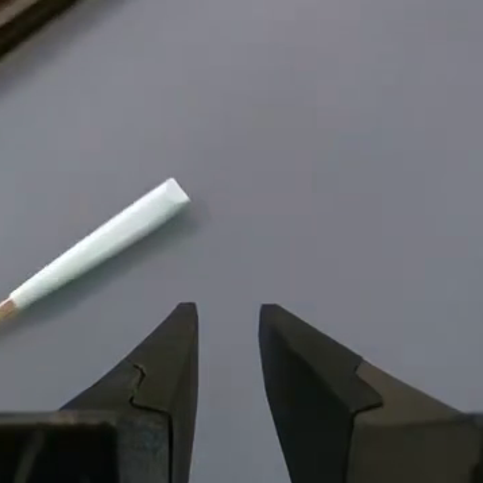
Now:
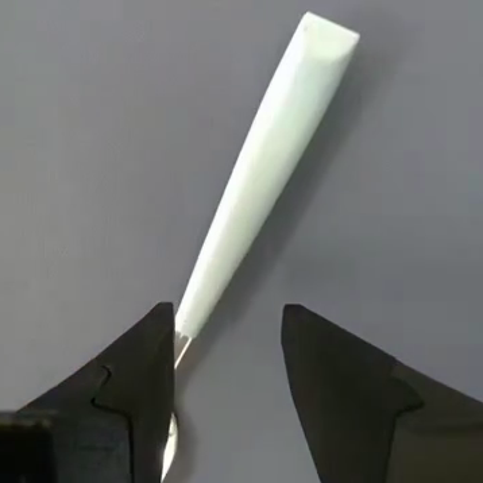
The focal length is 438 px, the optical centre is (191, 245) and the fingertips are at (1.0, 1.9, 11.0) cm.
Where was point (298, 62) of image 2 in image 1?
[156, 198]
